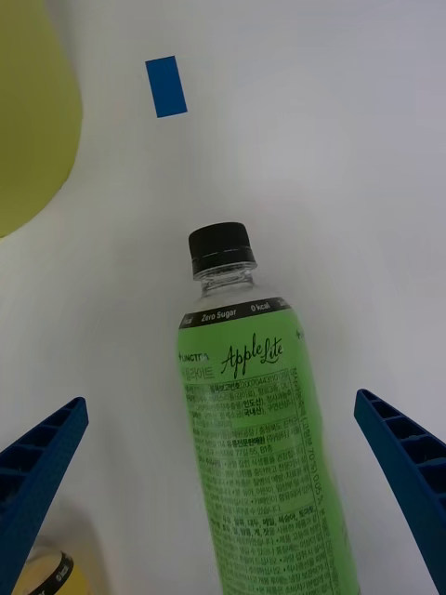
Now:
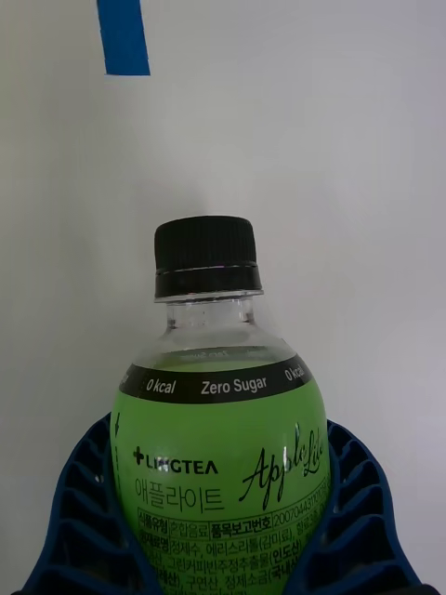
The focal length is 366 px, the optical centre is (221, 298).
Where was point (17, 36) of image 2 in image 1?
[98, 107]
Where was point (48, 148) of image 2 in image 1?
[124, 177]
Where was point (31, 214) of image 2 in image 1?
[117, 224]
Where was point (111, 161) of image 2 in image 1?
[166, 179]
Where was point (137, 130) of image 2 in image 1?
[181, 153]
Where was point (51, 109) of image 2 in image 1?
[123, 150]
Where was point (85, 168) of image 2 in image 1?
[148, 187]
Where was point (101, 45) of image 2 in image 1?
[152, 98]
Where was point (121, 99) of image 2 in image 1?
[168, 133]
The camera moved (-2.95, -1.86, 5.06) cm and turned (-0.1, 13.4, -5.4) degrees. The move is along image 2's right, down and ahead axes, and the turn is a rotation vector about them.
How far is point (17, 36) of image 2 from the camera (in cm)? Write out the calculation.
Same point in image 1: (98, 107)
Lens distortion: small
Corrected for the turn = (98, 107) rotated by (0.1, -13.4, 5.4) degrees = (14, 69)
Parallax in y = 69 - 36 = 33 px
Pixels from centre = 69 - 298 = -229 px
Depth = (focal length · move down - pixels from centre · move ahead) / parallax = (366 · (-1.86) - (-229) · 5.06) / 33 = (-680.76 - (-1158.74)) / 33 = 477.98 / 33 = 14.5 cm
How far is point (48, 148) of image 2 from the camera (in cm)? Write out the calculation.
Same point in image 1: (124, 177)
Lens distortion: small
Corrected for the turn = (124, 177) rotated by (0.1, -13.4, 5.4) degrees = (38, 151)
Parallax in x = 38 - 48 = -10 px
Pixels from centre = 38 - 221 = -183 px
Depth = (focal length · move right - pixels from centre · move ahead) / parallax = (366 · (-2.95) - (-183) · 5.06) / (-10) = (-1079.7 - (-925.98)) / (-10) = -153.72 / (-10) = 15.4 cm
